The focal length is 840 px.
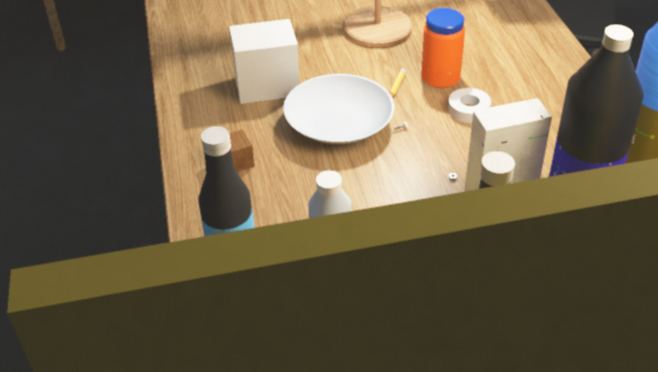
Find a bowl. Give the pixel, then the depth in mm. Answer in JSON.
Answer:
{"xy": [338, 108], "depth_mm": 1315}

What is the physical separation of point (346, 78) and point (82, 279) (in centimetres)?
105.5

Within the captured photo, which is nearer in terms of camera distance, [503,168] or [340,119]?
[503,168]

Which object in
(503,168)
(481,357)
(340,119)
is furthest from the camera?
(340,119)

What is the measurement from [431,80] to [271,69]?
0.847ft

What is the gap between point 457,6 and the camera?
5.060ft

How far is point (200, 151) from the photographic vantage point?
125.4 cm

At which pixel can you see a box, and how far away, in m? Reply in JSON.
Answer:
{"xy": [264, 61], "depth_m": 1.290}

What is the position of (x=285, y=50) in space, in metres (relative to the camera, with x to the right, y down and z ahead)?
(-0.067, -0.207, 1.285)

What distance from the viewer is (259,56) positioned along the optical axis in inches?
50.50

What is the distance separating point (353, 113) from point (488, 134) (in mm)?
338

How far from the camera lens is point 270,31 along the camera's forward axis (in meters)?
1.308

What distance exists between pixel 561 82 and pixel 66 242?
1343 mm

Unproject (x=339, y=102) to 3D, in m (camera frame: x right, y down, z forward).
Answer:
(0.017, -0.133, 1.327)

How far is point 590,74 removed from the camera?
932 millimetres

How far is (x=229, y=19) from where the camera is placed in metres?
1.520

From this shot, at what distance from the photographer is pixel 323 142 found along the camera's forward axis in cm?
122.6

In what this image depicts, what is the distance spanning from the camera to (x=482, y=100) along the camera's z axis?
1298 millimetres

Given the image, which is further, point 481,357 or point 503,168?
point 503,168
